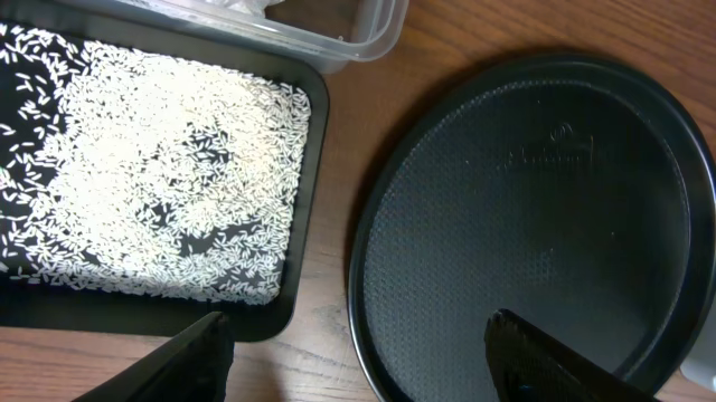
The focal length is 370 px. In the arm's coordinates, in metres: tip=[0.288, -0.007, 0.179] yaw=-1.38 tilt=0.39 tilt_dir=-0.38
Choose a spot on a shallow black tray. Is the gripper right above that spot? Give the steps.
Shallow black tray: at (36, 306)
Spot straight below the gripper: (306, 215)
Offset right in the image ~ -0.177 m
Offset up in the image ~ -0.055 m
Image right, in the arm's axes = (cos(yaw), sin(yaw)) = (cos(-1.38), sin(-1.38)) = (0.190, -0.982)
Image up, in the arm's axes = (-sin(yaw), cos(yaw)) = (0.982, 0.190)
Move = offset right * image right + offset up * image up = -0.177 * (0.190, -0.982) + (-0.055) * (0.982, 0.190) = (-0.088, 0.163) m
New position = tip + move = (0.288, -0.007) + (-0.088, 0.163) = (0.200, 0.156) m
Distance to move = sqrt((-0.088)**2 + 0.163**2) = 0.185 m
Lined up (within 0.02 m)? 0.185 >= 0.02, so no
